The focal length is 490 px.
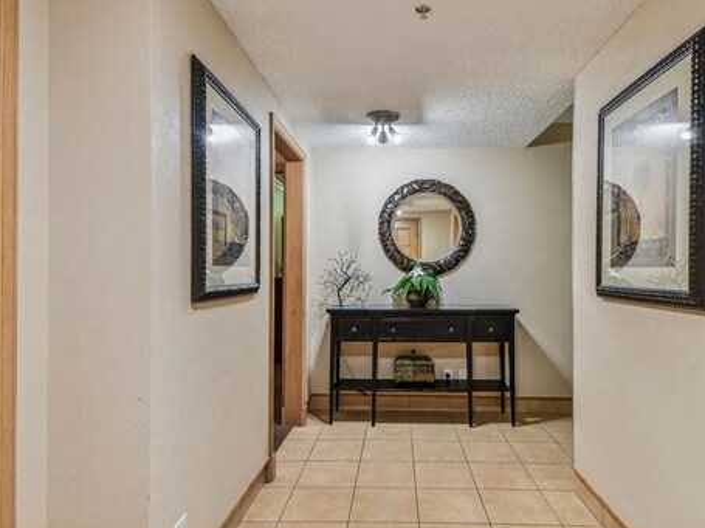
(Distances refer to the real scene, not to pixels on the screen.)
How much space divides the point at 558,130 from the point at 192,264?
3.32 meters

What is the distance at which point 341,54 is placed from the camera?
2307 mm

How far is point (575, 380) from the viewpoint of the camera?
8.27 ft

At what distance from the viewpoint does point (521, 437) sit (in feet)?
11.1

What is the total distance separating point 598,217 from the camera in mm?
2189

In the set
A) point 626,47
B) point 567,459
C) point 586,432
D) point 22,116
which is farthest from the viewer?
point 567,459

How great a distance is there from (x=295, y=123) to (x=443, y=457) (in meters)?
2.40

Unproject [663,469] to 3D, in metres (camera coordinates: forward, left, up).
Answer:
(1.65, -1.08, -0.71)

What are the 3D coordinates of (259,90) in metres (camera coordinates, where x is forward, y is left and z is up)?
(2.55, 0.47, 0.90)

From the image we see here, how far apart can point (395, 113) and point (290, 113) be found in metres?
0.68

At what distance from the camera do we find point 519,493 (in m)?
2.54

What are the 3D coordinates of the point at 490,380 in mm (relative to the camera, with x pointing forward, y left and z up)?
(3994, -1142, -954)

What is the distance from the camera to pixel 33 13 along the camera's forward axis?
143cm

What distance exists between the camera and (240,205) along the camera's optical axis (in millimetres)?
2208

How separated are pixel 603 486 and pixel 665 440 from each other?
25.8 inches

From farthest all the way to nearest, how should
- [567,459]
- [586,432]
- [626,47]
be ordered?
[567,459] → [586,432] → [626,47]

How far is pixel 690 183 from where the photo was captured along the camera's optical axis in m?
1.46

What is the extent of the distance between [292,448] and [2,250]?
2353mm

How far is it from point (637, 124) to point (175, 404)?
1.94m

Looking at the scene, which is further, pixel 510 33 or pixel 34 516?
pixel 510 33

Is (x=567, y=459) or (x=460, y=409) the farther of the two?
(x=460, y=409)

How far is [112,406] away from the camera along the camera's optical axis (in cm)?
147

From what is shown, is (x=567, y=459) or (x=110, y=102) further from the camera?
(x=567, y=459)
